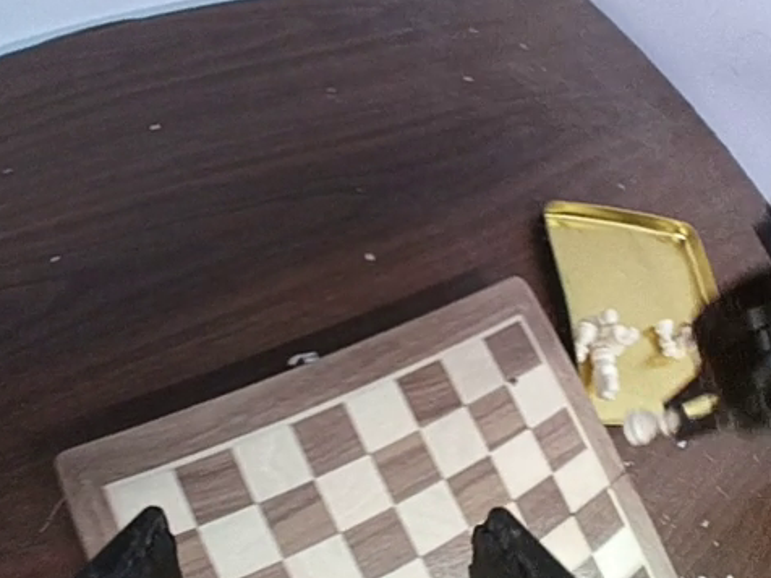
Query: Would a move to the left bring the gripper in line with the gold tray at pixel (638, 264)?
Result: No.
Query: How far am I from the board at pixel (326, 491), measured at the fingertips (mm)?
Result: About 166 mm from the board at pixel (326, 491).
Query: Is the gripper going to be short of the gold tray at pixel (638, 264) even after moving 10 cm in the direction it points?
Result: Yes.
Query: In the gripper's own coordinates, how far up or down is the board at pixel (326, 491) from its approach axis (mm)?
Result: The TCP, moving up or down in the end effector's frame to center on the board at pixel (326, 491), needs to go 119 mm down.
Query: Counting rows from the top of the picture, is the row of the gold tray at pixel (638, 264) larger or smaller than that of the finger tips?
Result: The row number is smaller for the gold tray at pixel (638, 264).
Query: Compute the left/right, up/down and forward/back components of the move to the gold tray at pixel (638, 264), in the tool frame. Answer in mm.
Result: Shift 257 mm right, 84 mm down and 300 mm forward.
